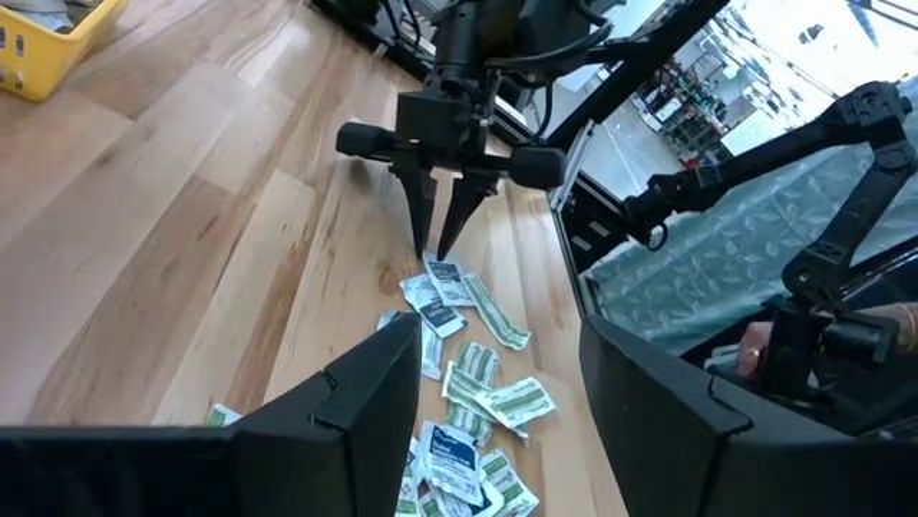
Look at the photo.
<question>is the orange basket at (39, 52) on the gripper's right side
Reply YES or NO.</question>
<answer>NO</answer>
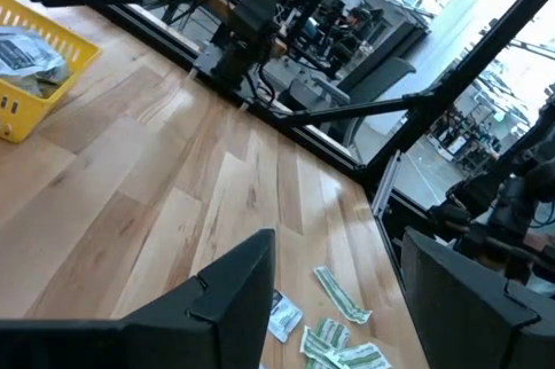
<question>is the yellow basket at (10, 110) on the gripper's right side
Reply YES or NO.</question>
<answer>NO</answer>
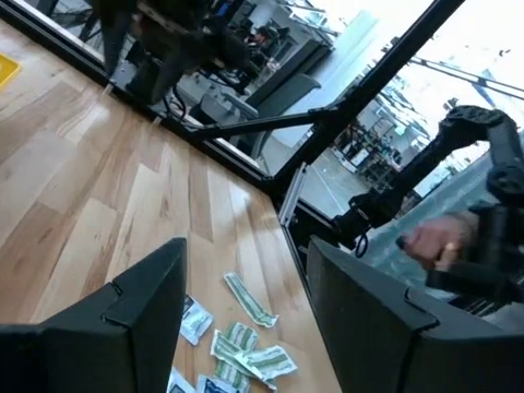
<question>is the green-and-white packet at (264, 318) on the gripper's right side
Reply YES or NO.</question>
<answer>YES</answer>
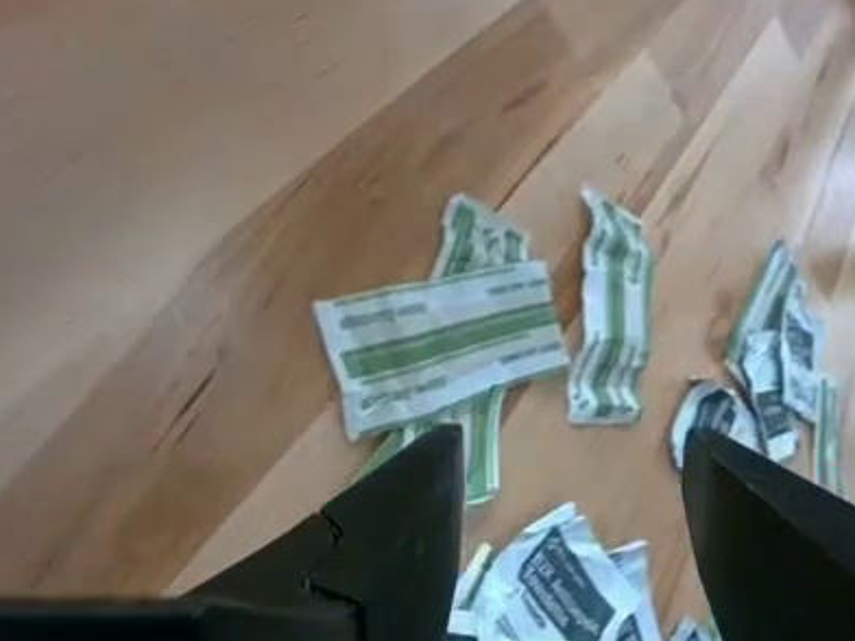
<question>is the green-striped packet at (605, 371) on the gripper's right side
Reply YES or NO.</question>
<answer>YES</answer>
